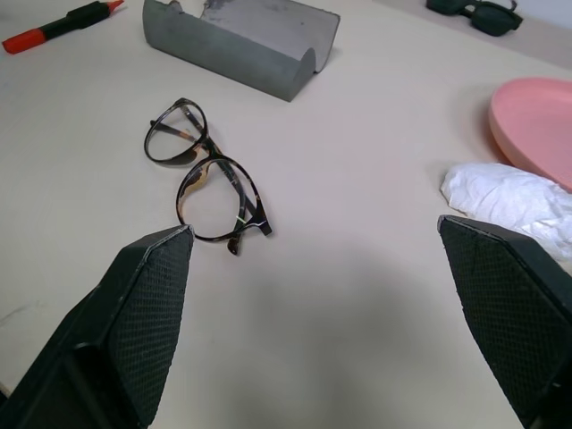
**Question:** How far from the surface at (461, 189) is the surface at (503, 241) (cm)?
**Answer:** 18.2 cm

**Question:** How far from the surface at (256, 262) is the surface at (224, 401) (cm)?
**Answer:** 7.4 cm

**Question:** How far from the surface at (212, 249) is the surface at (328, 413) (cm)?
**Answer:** 9.8 cm

